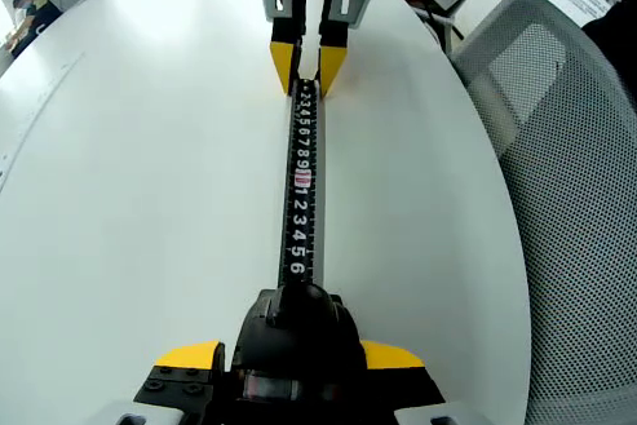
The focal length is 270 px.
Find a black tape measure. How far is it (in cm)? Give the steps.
Position in the image: (301, 168)
Edges: (285, 181), (316, 183)
Apparent size = √((316 - 285)² + (183 - 181)²) = 31 px
Actual size ≈ 2.2 cm
Distance from the camera = focal length × actual size / apparent size = 270 × 2.2 / 31 = 19.2 cm
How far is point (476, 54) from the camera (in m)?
0.24
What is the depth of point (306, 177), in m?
0.19
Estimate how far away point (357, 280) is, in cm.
17.6
